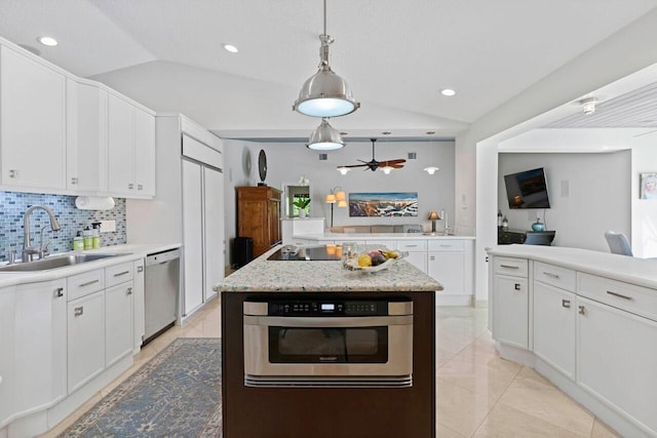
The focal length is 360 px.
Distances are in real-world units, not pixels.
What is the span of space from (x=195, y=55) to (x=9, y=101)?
2.21 metres

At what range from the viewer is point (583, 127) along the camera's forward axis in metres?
5.31

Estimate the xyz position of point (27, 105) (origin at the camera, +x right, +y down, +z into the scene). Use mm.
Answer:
(-1966, -743, 2332)

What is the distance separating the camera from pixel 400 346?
1.55m

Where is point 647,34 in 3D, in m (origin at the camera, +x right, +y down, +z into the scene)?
(1.84, -1.06, 2.06)

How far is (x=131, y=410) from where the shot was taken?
87.8 inches

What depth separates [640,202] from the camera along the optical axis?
5637 millimetres

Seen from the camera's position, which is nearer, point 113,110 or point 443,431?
point 443,431

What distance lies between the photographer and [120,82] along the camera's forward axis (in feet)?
14.5

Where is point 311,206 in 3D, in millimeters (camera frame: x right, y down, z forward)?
(-423, -308, 8930)

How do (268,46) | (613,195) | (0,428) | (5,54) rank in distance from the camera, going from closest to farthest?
1. (0,428)
2. (5,54)
3. (268,46)
4. (613,195)

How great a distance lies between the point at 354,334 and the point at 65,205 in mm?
2926

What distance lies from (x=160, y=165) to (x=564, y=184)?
6.85 m

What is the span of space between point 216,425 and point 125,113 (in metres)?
2.81

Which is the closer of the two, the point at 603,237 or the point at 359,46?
the point at 359,46

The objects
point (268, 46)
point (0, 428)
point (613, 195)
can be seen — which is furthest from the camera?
point (613, 195)

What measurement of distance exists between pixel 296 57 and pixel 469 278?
3.44 metres

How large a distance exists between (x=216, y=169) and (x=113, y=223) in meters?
1.66

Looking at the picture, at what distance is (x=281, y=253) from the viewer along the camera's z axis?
104 inches

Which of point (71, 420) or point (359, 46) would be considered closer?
point (71, 420)

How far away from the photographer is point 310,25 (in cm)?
297

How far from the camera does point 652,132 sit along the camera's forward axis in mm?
5383

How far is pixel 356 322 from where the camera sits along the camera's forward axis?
1.53 m
